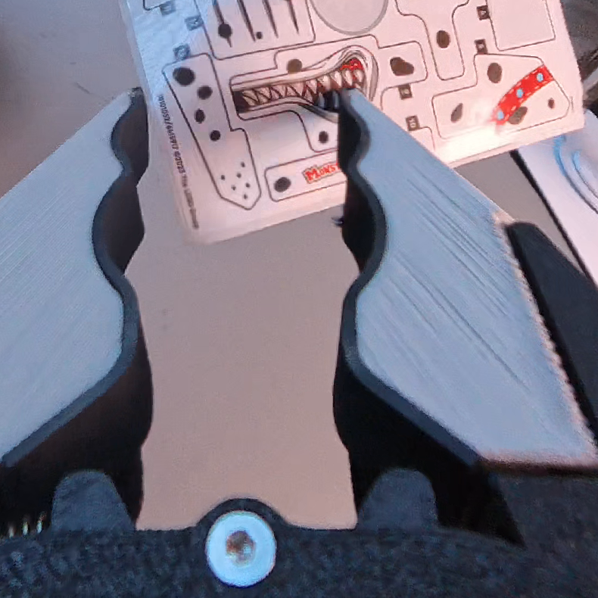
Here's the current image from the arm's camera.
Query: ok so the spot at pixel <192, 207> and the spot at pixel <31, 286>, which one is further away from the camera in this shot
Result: The spot at pixel <192, 207>
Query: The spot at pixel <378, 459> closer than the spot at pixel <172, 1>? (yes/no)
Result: Yes
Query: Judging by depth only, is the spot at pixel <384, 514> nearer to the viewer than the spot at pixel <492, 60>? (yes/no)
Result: Yes
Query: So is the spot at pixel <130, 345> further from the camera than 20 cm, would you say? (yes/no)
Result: No
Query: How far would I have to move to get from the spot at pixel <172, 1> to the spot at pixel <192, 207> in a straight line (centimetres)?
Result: 5.4 cm
